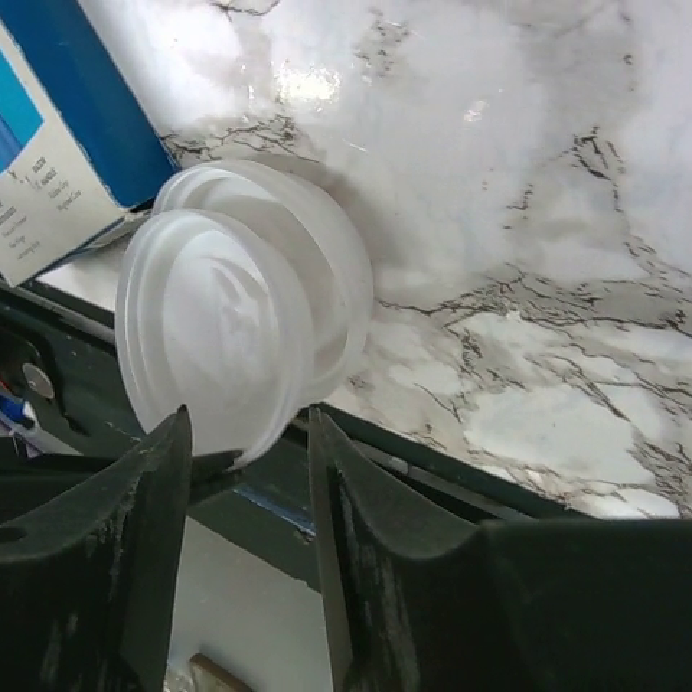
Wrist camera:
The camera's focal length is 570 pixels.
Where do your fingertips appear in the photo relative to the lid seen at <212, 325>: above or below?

below

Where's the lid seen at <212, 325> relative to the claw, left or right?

left

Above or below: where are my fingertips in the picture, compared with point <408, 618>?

above

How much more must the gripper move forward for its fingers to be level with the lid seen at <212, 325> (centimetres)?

about 5.4 cm

